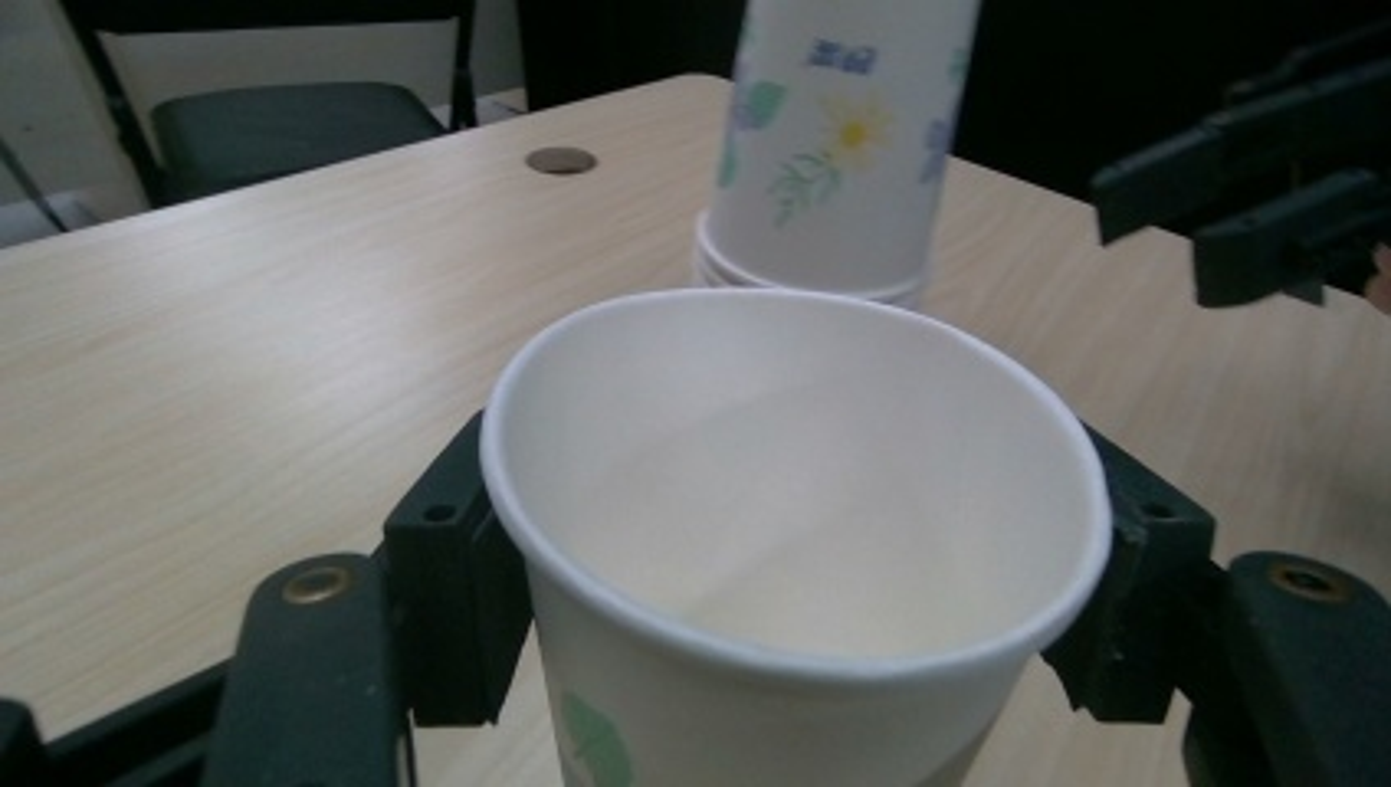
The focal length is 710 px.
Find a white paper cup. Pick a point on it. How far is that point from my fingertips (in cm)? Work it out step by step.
Where the fingertips would meet: pixel (760, 434), depth ≈ 11.2 cm
White paper cup: pixel (798, 486), depth ≈ 10.2 cm
Forward = object depth - fingertip depth = 10.2 - 11.2 = -1.0 cm
Right of the fingertips ≈ 0.4 cm
Down from the fingertips ≈ 0.7 cm
Distance = √(forward² + right² + down²) = √((-1.0)² + 0.4² + 0.7²) = 1.3 cm
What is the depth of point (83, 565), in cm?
22.1
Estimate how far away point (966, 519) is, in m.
0.09
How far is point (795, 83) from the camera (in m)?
0.17
